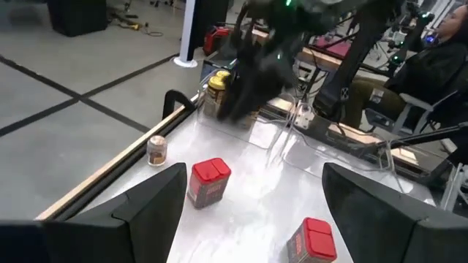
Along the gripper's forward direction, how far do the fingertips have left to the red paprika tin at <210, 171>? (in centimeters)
Around 28 cm forward.
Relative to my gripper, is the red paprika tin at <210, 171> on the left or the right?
Left, judging by the image.
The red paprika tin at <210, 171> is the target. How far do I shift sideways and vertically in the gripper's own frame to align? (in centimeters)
It's 6 cm left and 15 cm down in the gripper's frame.
